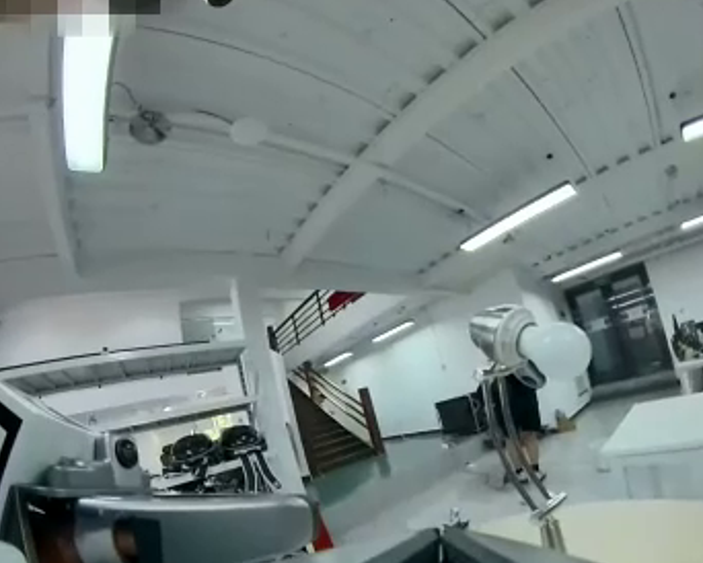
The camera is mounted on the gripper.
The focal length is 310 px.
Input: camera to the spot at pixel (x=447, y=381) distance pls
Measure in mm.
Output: About 4774 millimeters.
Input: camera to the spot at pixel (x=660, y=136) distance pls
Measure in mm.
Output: About 2038 millimeters.
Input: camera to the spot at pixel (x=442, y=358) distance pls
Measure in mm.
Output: About 4904 millimeters.
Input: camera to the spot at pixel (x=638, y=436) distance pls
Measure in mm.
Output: About 726 millimeters.
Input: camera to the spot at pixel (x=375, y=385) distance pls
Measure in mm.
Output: About 5690 millimeters.
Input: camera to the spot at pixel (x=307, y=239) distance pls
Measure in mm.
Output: About 3024 millimeters.
